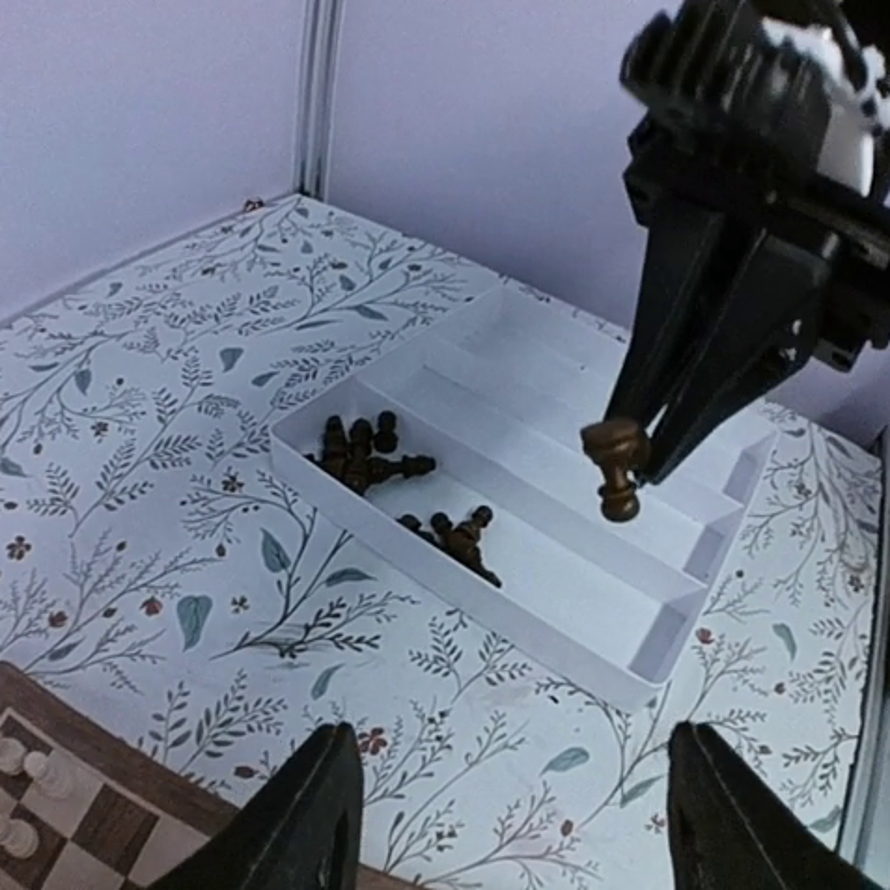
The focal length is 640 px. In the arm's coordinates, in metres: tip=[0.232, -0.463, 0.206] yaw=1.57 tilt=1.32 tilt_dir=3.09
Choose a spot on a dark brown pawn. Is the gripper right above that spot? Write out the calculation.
Dark brown pawn: at (389, 424)
Going straight down, the gripper lands: below the image
Gap right in the image ≈ -0.047 m
Gap up in the image ≈ 0.270 m
Image right, in the arm's axes = (cos(yaw), sin(yaw)) = (cos(1.57), sin(1.57)) = (0.001, 1.000)
Image up, in the arm's axes = (-sin(yaw), cos(yaw)) = (-1.000, 0.001)
Move = gap right × image right + gap up × image up = -0.047 × (0.001, 1.000) + 0.270 × (-1.000, 0.001) = (-0.270, -0.047) m
Goal = tip + move = (0.232, -0.463) + (-0.270, -0.047) = (-0.038, -0.510) m
Distance to move = √((-0.270)² + (-0.047)²) = 0.274 m
Lined up (within 0.02 m)? 0.274 ≥ 0.02, so no
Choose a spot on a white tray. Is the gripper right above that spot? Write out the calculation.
White tray: at (495, 390)
Going straight down, the gripper lands: below the image
Gap right in the image ≈ 0.023 m
Gap up in the image ≈ 0.344 m
Image right, in the arm's axes = (cos(yaw), sin(yaw)) = (cos(1.57), sin(1.57)) = (0.001, 1.000)
Image up, in the arm's axes = (-sin(yaw), cos(yaw)) = (-1.000, 0.001)
Move = gap right × image right + gap up × image up = 0.023 × (0.001, 1.000) + 0.344 × (-1.000, 0.001) = (-0.344, 0.023) m
Goal = tip + move = (0.232, -0.463) + (-0.344, 0.023) = (-0.112, -0.440) m
Distance to move = √((-0.344)² + 0.023²) = 0.345 m
Lined up (within 0.02 m)? 0.345 ≥ 0.02, so no
